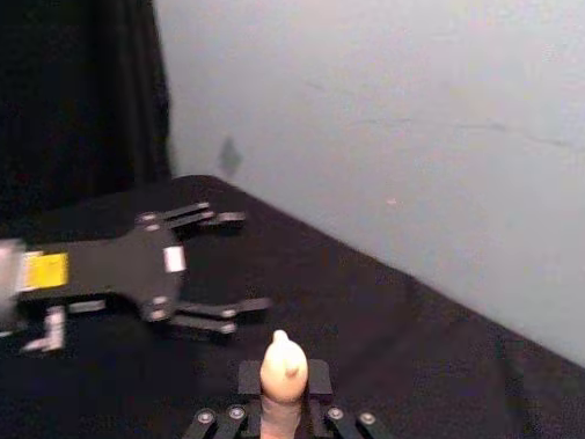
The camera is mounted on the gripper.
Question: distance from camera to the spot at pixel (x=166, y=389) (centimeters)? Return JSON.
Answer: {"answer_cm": 36.3}

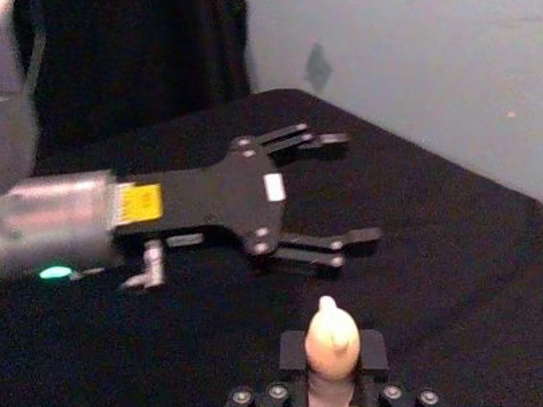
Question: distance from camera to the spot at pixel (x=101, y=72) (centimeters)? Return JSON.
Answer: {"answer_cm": 83.8}

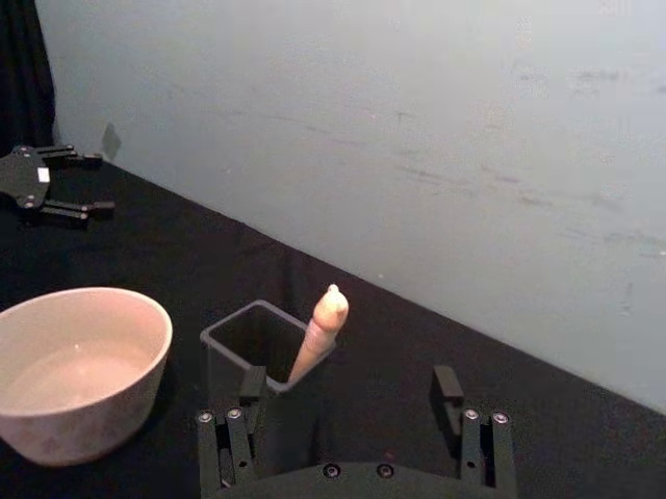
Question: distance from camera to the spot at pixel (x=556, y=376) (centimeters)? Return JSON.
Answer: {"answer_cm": 42.0}

